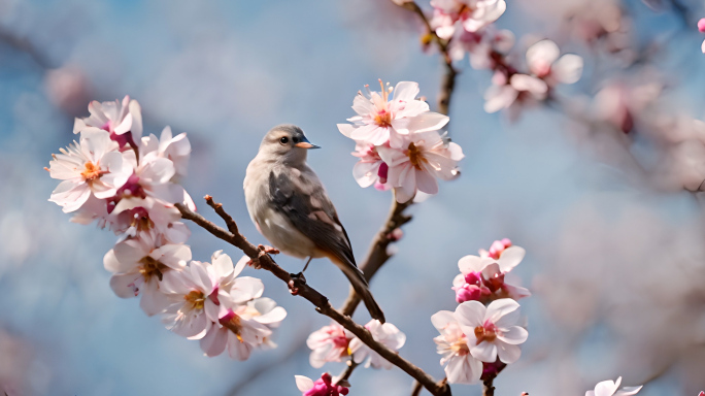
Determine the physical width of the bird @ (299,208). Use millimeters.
48

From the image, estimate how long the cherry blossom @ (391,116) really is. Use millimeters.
54

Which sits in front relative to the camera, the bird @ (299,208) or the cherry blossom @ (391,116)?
cherry blossom

